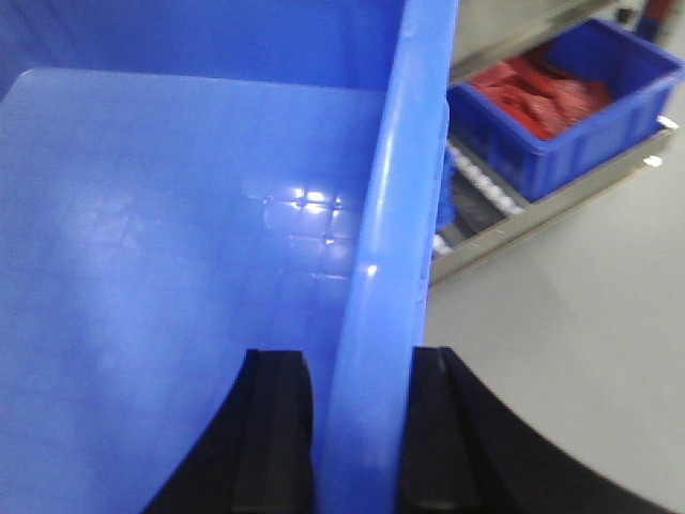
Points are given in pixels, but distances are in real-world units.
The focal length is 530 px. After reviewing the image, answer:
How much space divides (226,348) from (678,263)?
3.441 ft

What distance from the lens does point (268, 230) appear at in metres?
0.312

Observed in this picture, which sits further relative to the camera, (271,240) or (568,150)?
(568,150)

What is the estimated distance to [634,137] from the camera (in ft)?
3.506

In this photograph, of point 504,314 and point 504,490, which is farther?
point 504,314

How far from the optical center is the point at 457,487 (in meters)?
0.078

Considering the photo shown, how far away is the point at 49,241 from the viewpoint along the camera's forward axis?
323mm

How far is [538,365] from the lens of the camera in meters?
1.005

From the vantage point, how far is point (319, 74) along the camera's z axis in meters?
0.345

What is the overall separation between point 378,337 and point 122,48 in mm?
325

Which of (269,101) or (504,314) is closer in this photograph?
(269,101)

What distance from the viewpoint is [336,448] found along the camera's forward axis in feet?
0.342

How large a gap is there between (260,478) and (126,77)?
36.1cm

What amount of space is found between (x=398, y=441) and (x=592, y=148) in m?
1.071

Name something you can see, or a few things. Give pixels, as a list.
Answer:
- red-filled bin (578, 102)

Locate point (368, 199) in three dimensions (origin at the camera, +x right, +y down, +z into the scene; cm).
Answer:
(0.7, -1.1, 14.8)

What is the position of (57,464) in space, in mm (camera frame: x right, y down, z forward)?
(-145, 114, 270)

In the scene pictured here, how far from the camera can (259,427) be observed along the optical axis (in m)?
0.090
